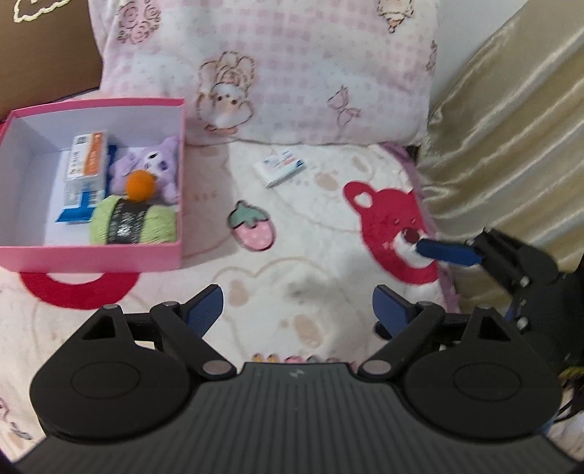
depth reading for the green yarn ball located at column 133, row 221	0.26 m
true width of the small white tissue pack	0.05 m
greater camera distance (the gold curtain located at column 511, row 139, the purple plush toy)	the gold curtain
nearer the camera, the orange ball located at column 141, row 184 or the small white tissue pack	the orange ball
